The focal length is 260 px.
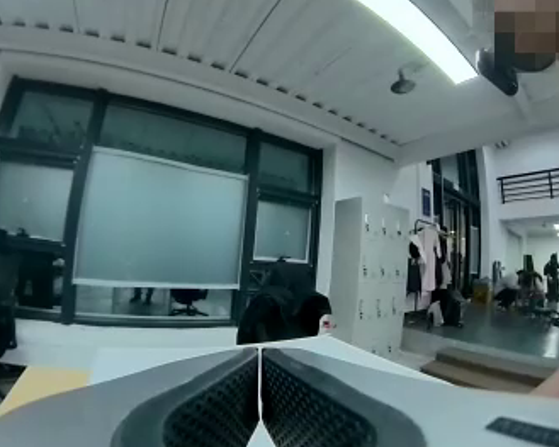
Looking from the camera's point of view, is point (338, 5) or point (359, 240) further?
point (359, 240)

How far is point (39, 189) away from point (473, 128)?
187.31 inches

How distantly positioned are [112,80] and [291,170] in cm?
222.2

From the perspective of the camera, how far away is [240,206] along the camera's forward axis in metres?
2.792

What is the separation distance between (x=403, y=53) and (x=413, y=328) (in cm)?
323.0

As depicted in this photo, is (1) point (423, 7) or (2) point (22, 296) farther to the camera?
(2) point (22, 296)

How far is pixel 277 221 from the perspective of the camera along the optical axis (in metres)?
2.994

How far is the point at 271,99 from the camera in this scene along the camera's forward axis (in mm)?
2571

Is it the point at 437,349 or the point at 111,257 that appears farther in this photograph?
the point at 437,349

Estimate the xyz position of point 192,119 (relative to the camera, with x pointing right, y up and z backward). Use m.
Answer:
(-0.921, 1.124, -2.561)

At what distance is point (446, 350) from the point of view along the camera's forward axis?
8.724 feet

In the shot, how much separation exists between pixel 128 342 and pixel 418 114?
385.9 cm

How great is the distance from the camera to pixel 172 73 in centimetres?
204.0

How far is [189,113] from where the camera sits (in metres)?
2.531

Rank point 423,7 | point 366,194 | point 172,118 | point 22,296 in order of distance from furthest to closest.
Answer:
point 366,194 > point 172,118 > point 22,296 > point 423,7

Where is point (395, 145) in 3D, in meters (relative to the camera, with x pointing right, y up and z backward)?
(1.747, 1.171, -3.651)

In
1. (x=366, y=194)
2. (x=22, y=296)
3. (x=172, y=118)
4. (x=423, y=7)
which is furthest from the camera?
(x=366, y=194)

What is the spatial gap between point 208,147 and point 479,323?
15.526 feet

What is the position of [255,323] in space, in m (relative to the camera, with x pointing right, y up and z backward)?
(-0.097, -0.427, -1.045)

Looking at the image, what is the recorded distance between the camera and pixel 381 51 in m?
1.909

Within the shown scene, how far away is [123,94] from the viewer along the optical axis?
2127 mm

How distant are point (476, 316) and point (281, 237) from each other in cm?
385.5

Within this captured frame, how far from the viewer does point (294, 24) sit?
1709 millimetres
